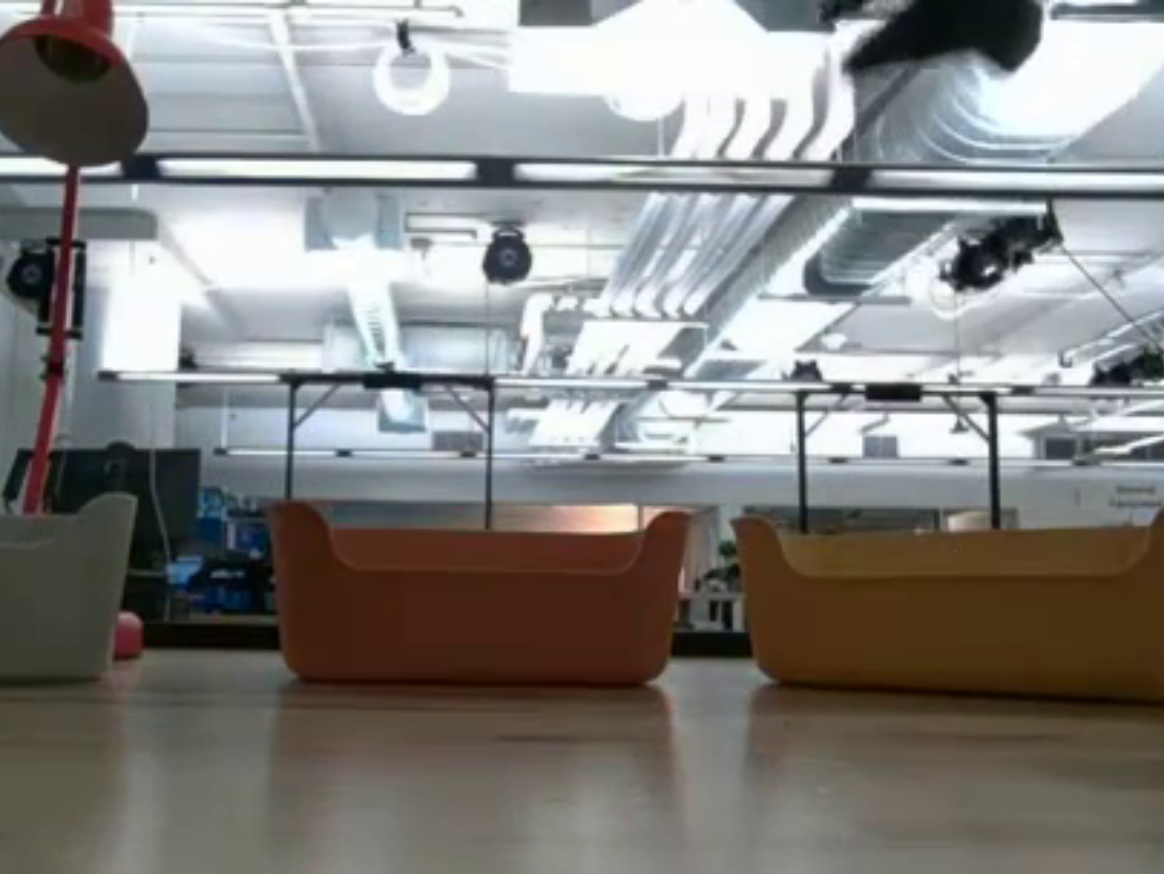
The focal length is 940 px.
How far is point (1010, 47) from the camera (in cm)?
51.7
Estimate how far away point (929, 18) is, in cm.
50.8
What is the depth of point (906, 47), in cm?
51.0
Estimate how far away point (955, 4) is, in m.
0.504
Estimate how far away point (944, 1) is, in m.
0.507
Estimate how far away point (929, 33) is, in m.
0.507
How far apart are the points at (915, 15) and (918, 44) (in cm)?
1.8
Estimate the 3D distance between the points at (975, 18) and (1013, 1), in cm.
3.5
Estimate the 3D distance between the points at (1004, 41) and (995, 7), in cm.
2.5
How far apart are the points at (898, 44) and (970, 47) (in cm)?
3.8
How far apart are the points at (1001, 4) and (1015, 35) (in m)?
0.029
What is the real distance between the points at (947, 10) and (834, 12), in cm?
8.1
